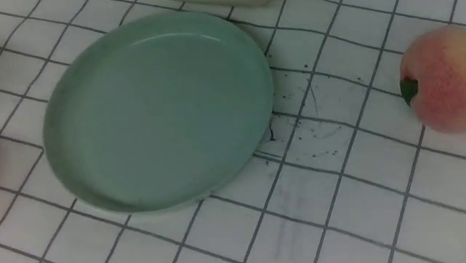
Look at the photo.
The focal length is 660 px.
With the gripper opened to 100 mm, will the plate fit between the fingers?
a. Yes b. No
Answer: b
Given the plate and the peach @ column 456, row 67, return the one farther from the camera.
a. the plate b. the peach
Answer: a
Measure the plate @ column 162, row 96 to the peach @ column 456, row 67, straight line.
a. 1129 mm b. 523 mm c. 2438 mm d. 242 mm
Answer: d
